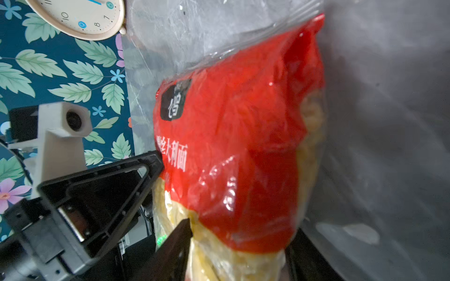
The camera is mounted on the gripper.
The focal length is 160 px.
**Question:** If you guide a person sharing the camera's view toward the cream clock located at (80, 14) by clock directions, with 12 straight ahead, is it closer to 3 o'clock or 9 o'clock?
[a] 9 o'clock
[b] 3 o'clock
**Answer:** [a]

**Question:** If this photo were mirrored left to right, would the cream clock located at (80, 14) end up on the right half?
[a] yes
[b] no
**Answer:** [a]

